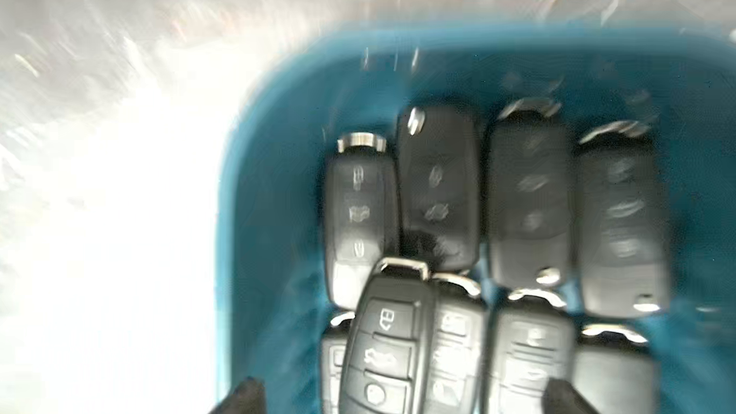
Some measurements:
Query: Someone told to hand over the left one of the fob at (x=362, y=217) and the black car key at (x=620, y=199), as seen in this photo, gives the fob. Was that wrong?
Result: no
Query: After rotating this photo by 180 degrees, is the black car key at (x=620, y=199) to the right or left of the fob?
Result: left
